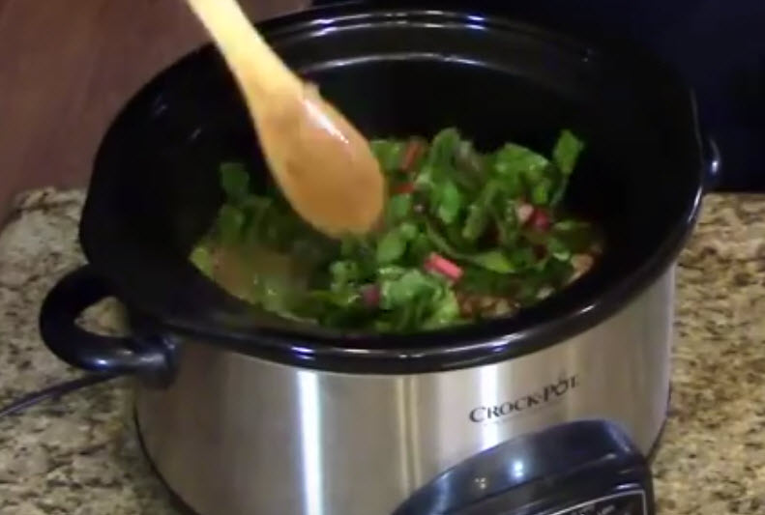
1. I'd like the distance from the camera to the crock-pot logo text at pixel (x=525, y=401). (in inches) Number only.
45.9
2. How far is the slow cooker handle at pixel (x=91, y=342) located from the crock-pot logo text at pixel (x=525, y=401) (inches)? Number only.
8.9
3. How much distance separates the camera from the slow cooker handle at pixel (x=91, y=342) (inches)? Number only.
46.8
